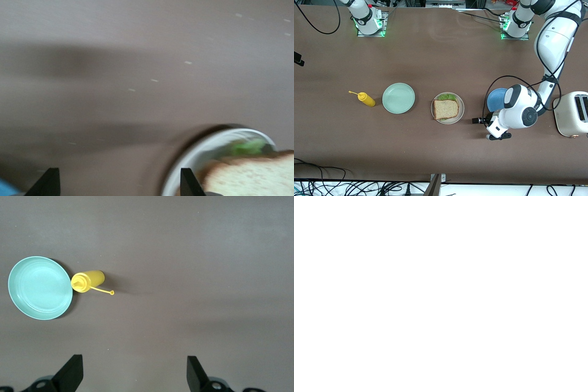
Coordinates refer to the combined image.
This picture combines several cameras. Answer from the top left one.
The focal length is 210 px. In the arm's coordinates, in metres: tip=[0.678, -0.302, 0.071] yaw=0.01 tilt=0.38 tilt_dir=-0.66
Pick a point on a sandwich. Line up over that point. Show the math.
Sandwich: pixel (258, 177)
Where the gripper would land: (103, 127)
Gap right in the picture ≈ 0.187 m
Gap up in the picture ≈ -0.077 m
Picture right, in the arm's axes = (cos(yaw), sin(yaw)) = (cos(0.01), sin(0.01)) = (1.000, 0.010)
Picture up, in the arm's axes = (-sin(yaw), cos(yaw)) = (-0.010, 1.000)
Move = gap right * picture right + gap up * picture up = 0.187 * (1.000, 0.010) + (-0.077) * (-0.010, 1.000) = (0.188, -0.075) m
Goal = tip + move = (0.678, -0.302) + (0.188, -0.075) = (0.866, -0.377) m
Length of the move = sqrt(0.188^2 + (-0.075)^2) = 0.202 m
Lined up before moving (within 0.02 m)? 0.202 >= 0.02, so no
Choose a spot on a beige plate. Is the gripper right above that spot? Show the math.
Beige plate: pixel (195, 150)
Where the gripper would land: (103, 127)
Gap right in the picture ≈ 0.122 m
Gap up in the picture ≈ -0.053 m
Picture right, in the arm's axes = (cos(yaw), sin(yaw)) = (cos(0.01), sin(0.01)) = (1.000, 0.010)
Picture up, in the arm's axes = (-sin(yaw), cos(yaw)) = (-0.010, 1.000)
Move = gap right * picture right + gap up * picture up = 0.122 * (1.000, 0.010) + (-0.053) * (-0.010, 1.000) = (0.123, -0.052) m
Goal = tip + move = (0.678, -0.302) + (0.123, -0.052) = (0.801, -0.354) m
Length of the move = sqrt(0.123^2 + (-0.052)^2) = 0.134 m
Lined up (within 0.02 m)? 0.134 >= 0.02, so no
